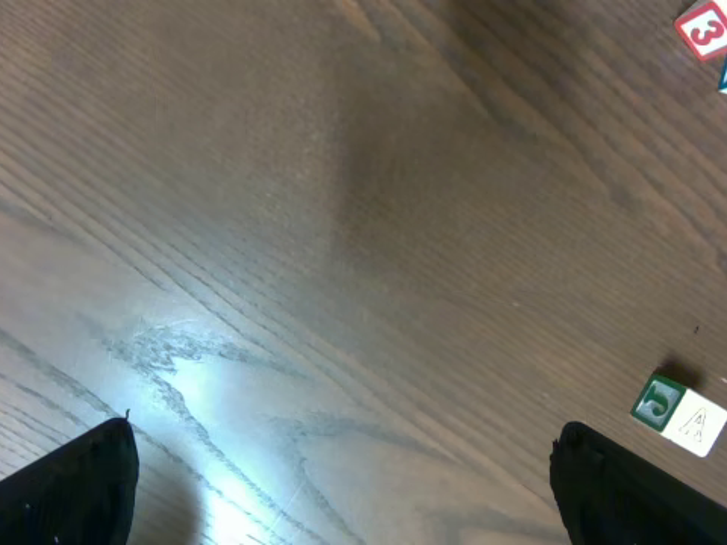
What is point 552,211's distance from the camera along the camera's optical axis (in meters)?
0.289

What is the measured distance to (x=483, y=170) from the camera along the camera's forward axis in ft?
0.929

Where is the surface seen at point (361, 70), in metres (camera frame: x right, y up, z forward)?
(-0.002, 0.112, 0.271)

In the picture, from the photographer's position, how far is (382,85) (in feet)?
0.896

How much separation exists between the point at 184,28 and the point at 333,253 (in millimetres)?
145

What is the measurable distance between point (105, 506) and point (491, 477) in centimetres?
26.0

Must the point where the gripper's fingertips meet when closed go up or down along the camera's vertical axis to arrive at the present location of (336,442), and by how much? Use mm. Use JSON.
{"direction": "down", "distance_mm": 65}

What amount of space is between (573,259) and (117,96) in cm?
27.2

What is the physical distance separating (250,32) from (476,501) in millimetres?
299

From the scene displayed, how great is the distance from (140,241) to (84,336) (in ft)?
0.201

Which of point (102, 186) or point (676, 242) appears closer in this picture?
point (102, 186)

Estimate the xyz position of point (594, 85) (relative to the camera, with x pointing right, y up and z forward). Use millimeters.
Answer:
(133, 108, 287)

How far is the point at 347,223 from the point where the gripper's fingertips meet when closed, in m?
0.191

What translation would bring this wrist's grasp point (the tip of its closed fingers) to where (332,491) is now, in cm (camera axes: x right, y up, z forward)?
(-1.4, -9.4, 19.1)

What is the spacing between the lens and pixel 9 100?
0.251m

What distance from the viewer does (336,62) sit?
270 millimetres

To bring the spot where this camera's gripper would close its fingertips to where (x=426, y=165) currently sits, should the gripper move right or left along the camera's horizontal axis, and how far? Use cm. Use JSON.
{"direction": "right", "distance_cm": 3.9}

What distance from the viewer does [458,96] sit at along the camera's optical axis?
0.914ft

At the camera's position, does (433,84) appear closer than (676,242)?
Yes

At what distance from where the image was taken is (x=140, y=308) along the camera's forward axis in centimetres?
26.6

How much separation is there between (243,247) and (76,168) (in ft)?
0.321

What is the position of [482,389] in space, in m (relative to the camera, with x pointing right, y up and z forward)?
(0.070, -0.069, 0.292)

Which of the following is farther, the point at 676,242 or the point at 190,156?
the point at 676,242

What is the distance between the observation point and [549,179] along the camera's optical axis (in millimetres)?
288

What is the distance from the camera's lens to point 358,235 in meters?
0.277
